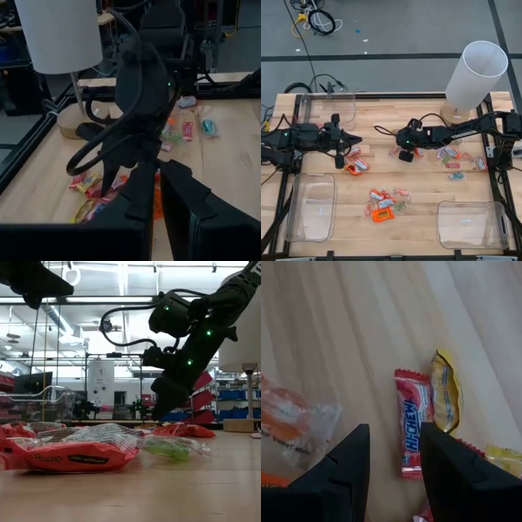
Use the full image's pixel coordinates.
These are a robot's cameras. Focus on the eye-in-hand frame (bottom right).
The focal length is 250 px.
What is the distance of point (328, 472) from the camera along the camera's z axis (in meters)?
0.064

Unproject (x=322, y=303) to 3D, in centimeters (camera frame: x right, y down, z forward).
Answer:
(-4.2, -5.3, 14.9)

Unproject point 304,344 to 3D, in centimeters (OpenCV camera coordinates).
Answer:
(-4.9, -2.6, 13.8)

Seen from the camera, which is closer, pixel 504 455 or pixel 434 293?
pixel 504 455

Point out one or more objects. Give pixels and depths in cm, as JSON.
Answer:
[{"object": "red Hi-Chew sweet", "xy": [411, 421], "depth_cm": 14.2}]

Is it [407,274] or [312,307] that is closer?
[312,307]

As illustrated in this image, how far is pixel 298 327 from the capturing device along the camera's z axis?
0.139 metres

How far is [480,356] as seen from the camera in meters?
0.187

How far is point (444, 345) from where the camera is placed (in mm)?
177

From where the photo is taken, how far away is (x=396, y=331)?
16.5cm

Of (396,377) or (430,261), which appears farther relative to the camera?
(430,261)

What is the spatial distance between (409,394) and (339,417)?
0.137ft

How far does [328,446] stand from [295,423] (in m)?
0.021

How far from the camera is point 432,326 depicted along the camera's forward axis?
178 millimetres

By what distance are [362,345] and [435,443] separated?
88 millimetres

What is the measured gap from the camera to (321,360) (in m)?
0.140

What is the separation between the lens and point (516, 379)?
19.4 cm

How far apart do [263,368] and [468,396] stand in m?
0.128
